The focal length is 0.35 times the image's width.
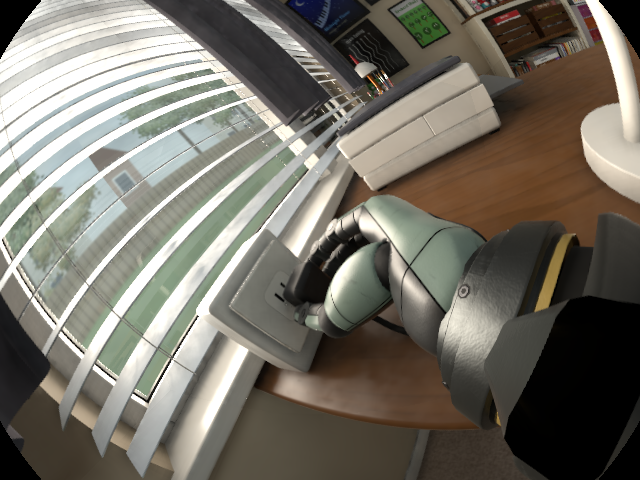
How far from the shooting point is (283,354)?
19.1 centimetres

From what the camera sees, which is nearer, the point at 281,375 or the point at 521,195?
the point at 521,195

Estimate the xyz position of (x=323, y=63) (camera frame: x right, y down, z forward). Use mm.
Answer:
(14, -693, 678)

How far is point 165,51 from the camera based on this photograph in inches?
11.14

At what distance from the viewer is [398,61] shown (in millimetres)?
1372

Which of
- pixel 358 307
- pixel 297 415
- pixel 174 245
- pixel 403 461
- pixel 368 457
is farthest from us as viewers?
pixel 403 461

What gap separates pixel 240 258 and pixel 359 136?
28.3cm

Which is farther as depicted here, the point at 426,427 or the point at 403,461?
the point at 403,461

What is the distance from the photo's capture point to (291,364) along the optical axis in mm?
195

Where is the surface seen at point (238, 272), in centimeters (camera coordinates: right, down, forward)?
(-7.4, 3.0, 19.1)

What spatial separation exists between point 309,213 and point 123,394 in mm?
483

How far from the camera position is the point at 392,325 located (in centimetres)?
16.9

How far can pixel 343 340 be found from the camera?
0.689 ft

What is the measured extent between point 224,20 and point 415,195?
20.17 inches

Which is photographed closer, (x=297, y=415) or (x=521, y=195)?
(x=521, y=195)

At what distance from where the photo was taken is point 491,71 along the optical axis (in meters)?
1.088

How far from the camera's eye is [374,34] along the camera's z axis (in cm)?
125.9

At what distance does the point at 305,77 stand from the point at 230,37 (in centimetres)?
19.0

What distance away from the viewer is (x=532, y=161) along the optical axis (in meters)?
0.164

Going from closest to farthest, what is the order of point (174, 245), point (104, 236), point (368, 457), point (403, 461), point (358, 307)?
point (358, 307)
point (174, 245)
point (368, 457)
point (403, 461)
point (104, 236)

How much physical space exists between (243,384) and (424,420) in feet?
0.703

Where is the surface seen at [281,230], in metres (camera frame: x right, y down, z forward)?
(-0.060, -0.015, 0.342)

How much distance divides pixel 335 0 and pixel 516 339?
92.07 inches
